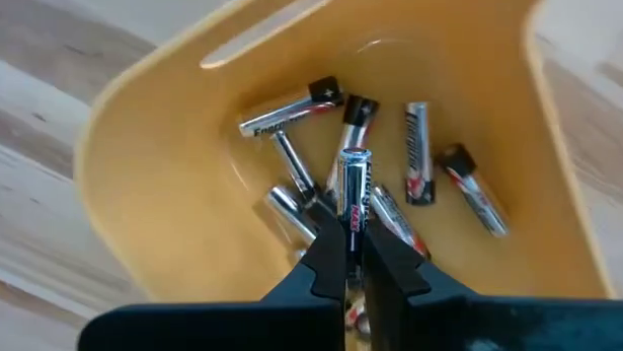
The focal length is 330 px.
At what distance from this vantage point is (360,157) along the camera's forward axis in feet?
0.315

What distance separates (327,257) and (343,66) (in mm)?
108

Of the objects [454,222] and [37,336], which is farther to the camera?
[37,336]

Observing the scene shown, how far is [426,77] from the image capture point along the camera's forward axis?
0.503ft

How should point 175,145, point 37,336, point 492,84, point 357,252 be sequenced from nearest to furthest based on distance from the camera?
point 357,252, point 492,84, point 175,145, point 37,336

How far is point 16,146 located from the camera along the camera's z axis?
0.182m

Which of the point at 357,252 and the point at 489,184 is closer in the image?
the point at 357,252

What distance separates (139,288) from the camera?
7.96 inches

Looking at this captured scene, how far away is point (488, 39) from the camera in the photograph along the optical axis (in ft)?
0.468

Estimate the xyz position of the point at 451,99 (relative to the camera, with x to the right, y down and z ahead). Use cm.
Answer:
(6.7, -3.6, 15.5)

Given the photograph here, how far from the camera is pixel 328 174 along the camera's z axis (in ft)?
0.557

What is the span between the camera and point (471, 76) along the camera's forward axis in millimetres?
150

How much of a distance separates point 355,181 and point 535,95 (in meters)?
0.104

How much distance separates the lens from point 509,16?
139 mm

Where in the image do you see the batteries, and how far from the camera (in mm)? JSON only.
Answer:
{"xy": [354, 193], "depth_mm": 97}

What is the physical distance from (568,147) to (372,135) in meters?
0.097

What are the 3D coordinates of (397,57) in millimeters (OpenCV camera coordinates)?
(41, -55, 153)
